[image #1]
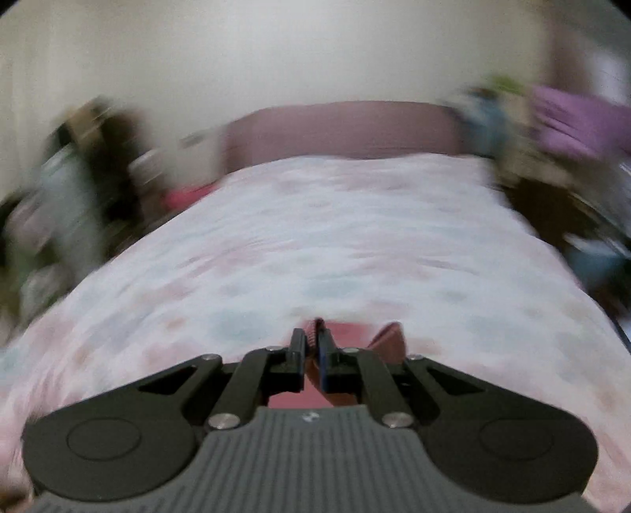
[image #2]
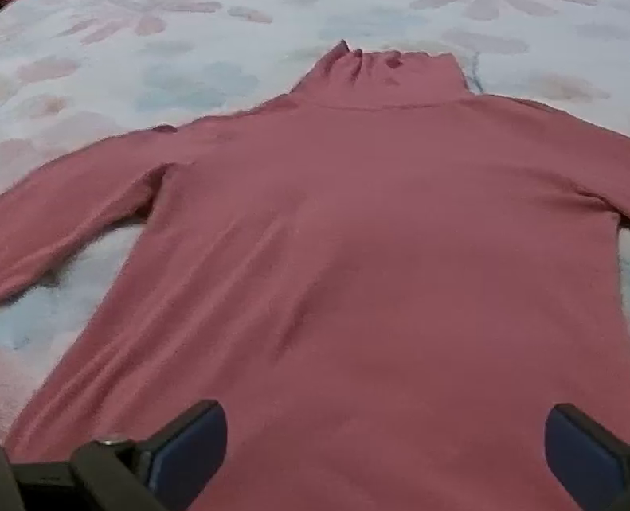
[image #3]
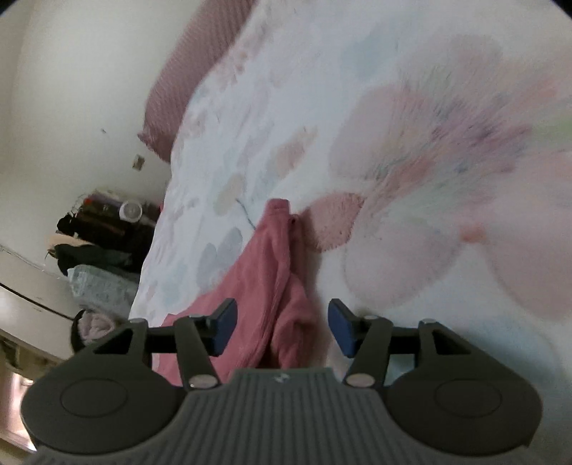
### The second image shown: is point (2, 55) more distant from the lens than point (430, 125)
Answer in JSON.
{"estimate": true}

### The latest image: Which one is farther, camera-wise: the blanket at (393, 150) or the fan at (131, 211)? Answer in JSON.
{"estimate": "fan"}

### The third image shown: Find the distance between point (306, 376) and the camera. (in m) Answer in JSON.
{"estimate_m": 0.06}

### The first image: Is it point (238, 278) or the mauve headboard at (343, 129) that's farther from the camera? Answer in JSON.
{"estimate": "mauve headboard at (343, 129)"}

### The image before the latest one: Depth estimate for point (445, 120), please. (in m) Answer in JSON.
{"estimate_m": 0.56}

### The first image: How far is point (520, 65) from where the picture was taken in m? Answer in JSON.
{"estimate_m": 1.49}

